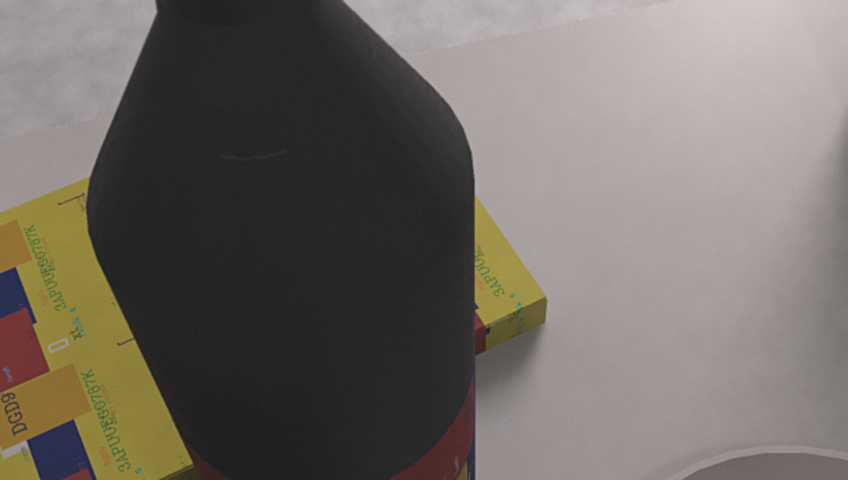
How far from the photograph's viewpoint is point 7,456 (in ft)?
1.512

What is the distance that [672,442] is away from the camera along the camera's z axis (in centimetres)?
47.6

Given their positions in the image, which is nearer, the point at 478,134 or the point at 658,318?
the point at 658,318

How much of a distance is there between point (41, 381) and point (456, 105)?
0.238 m

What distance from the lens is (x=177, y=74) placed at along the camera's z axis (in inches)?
8.54

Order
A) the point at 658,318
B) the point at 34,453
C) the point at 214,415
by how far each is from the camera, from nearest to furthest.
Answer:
the point at 214,415, the point at 34,453, the point at 658,318

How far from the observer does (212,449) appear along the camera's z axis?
0.294m

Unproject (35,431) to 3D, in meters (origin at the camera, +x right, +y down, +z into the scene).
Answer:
(-0.155, 0.077, 0.467)

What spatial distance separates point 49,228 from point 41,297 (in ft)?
0.121

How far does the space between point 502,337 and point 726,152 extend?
0.152 m

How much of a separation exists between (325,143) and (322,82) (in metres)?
0.012

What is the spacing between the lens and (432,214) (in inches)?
9.68

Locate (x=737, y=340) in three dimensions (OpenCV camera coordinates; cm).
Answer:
(13.5, 4.3, 50.2)

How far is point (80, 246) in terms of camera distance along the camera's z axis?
51.8 centimetres

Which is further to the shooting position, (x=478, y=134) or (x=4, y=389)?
(x=478, y=134)

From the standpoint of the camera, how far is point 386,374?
263mm

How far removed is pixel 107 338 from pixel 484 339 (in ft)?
0.520

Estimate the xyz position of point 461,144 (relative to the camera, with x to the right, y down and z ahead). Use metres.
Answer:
(0.008, -0.021, 0.263)

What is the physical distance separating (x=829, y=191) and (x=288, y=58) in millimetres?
395

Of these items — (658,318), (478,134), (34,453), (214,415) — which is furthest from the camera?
(478,134)

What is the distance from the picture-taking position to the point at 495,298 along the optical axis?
0.495 m

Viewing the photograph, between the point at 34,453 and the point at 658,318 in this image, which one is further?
the point at 658,318

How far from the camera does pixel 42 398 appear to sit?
47.5cm
